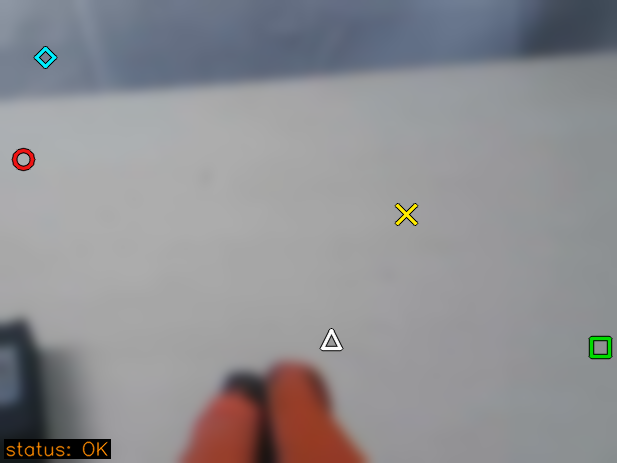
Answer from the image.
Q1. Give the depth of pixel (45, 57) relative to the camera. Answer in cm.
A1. Measured from the camera, pixel (45, 57) is 76.4 centimeters away.

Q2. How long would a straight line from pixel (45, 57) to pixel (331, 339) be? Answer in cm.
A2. Pixel (45, 57) and pixel (331, 339) sit about 56.0 centimeters from each other.

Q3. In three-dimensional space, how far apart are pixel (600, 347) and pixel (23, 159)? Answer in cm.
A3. Pixel (23, 159) lies at a distance from pixel (600, 347) of about 45.1 centimeters.

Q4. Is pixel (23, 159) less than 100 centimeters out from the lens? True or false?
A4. True

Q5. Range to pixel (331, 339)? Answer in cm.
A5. Looking through the camera, pixel (331, 339) is about 37.2 centimeters away.

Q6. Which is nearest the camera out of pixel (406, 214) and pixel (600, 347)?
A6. Of pixel (406, 214) and pixel (600, 347), the one in front from the camera's view is pixel (600, 347).

